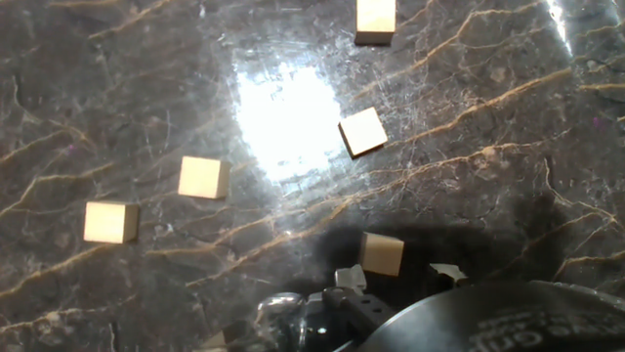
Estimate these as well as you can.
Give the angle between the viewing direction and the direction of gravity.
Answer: 0°.
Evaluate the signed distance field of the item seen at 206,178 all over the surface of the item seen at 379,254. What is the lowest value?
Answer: 3.0 inches.
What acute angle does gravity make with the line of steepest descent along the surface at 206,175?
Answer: 88°.
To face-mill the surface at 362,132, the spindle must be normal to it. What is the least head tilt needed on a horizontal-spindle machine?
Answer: 88°.
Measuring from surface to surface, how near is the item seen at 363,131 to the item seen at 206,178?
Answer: 2.4 inches.
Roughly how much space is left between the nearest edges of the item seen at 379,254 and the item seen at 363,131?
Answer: 1.6 inches.
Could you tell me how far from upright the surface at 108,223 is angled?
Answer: 90°.
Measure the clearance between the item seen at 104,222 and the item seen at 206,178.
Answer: 1.0 inches.
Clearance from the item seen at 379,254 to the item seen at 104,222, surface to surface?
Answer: 4.7 inches.
